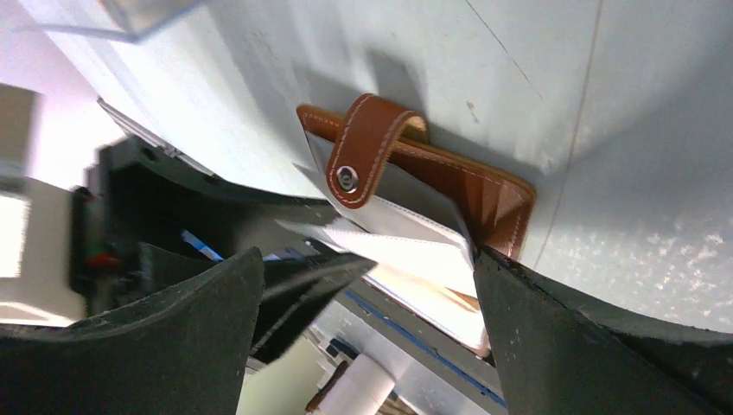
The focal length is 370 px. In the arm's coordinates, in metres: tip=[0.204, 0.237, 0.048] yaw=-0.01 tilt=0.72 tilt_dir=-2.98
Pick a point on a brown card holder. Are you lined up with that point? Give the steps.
Brown card holder: at (378, 136)
Where the gripper would land, going straight down: (387, 231)
Error right in the image: about -0.011 m
Error up in the image: about 0.044 m
Image right, in the arm's axes = (cos(yaw), sin(yaw)) = (cos(-0.01), sin(-0.01)) = (1.000, -0.010)
Image up, in the arm's axes = (-sin(yaw), cos(yaw)) = (0.010, 1.000)
Move = error right * image right + error up * image up = -0.011 * (1.000, -0.010) + 0.044 * (0.010, 1.000) = (-0.011, 0.044) m
Goal = tip + move = (0.204, 0.237) + (-0.011, 0.044) = (0.193, 0.281) m
Distance to move = sqrt((-0.011)^2 + 0.044^2) = 0.045 m
Lined up (within 0.02 m)? 0.045 >= 0.02, so no
